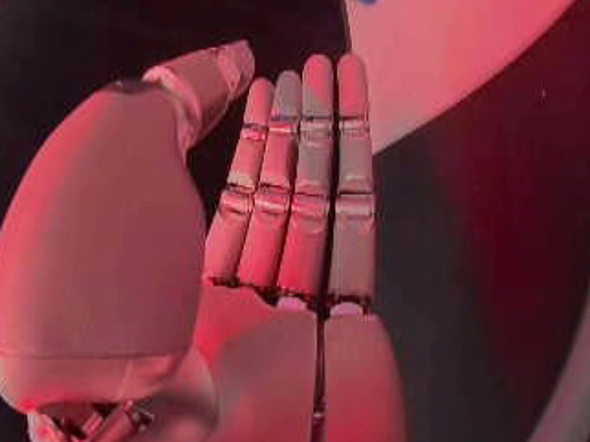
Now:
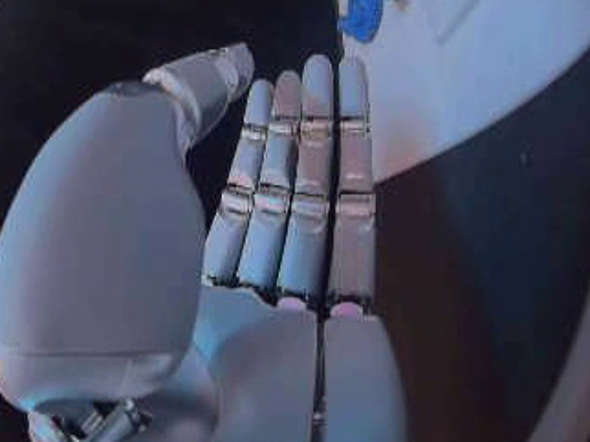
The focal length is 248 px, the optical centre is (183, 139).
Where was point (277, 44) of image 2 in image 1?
[277, 27]
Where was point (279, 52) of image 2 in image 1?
[280, 32]
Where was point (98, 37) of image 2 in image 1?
[96, 27]
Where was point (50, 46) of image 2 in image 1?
[48, 40]
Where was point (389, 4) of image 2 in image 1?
out of view
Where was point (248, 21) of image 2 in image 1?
[249, 2]
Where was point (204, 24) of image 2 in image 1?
[203, 6]
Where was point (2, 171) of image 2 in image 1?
[5, 168]
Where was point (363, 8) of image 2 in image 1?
out of view
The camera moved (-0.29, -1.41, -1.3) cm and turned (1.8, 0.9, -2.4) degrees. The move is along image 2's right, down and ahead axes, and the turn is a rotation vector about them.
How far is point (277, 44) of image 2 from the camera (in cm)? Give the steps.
In image 1: (277, 27)
Lens distortion: too large to triangulate
Depth ≈ 72.8 cm
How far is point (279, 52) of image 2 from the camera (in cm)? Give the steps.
In image 1: (280, 32)
Lens distortion: too large to triangulate
Depth ≈ 72.2 cm
